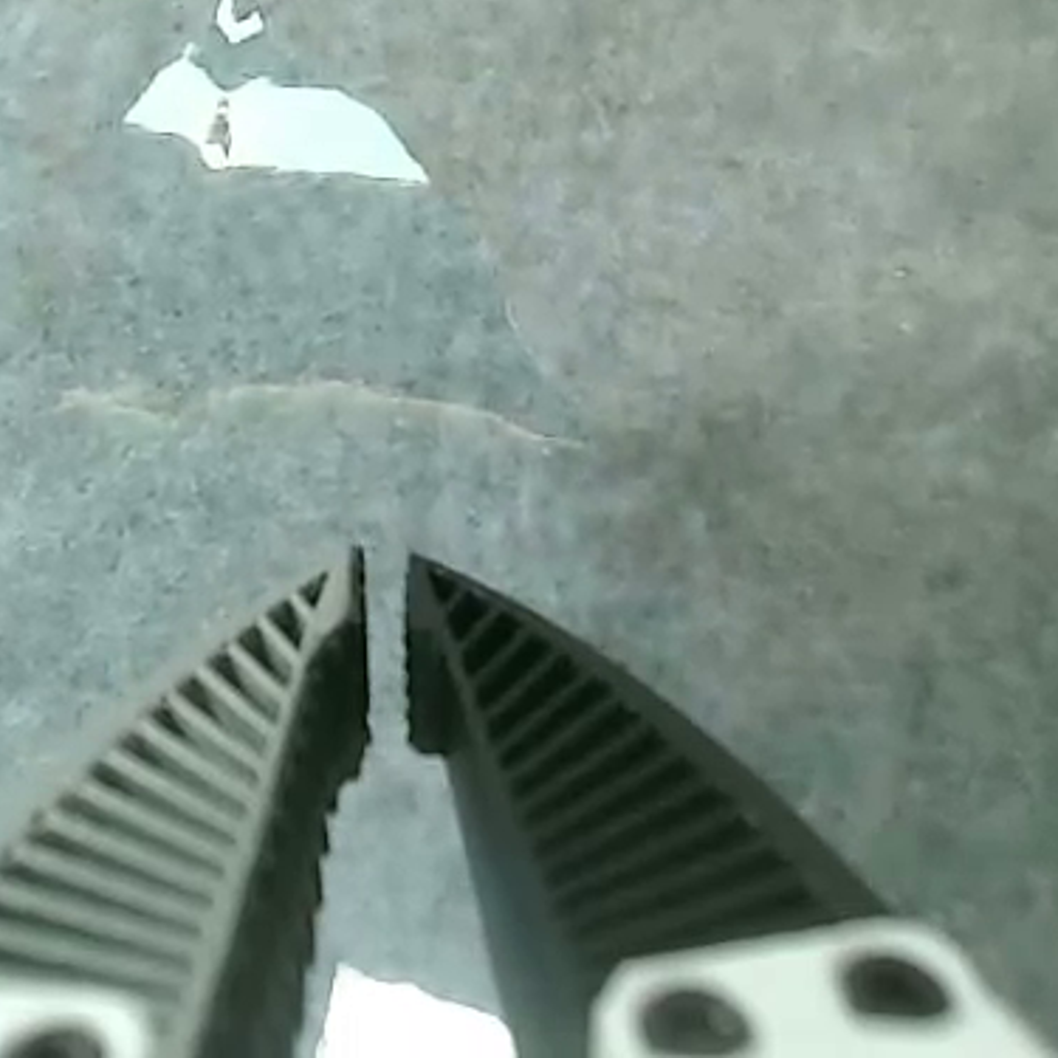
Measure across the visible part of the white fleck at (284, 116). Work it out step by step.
Physical size ≈ 1.4 cm
Endpoints: (270, 171), (292, 86)
Size in pixels = √((292 − 270)² + (171 − 86)²) = 88 px
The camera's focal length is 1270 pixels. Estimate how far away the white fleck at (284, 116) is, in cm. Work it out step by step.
Distance = focal length × physical size / size in pixels = 1270 × 1.4 / 88 = 20.2 cm
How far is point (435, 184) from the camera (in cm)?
19.1
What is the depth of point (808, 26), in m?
0.18
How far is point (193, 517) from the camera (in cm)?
18.8
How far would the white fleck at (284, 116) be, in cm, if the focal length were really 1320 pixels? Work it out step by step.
Distance = focal length × physical size / size in pixels = 1320 × 1.4 / 88 = 21.0 cm
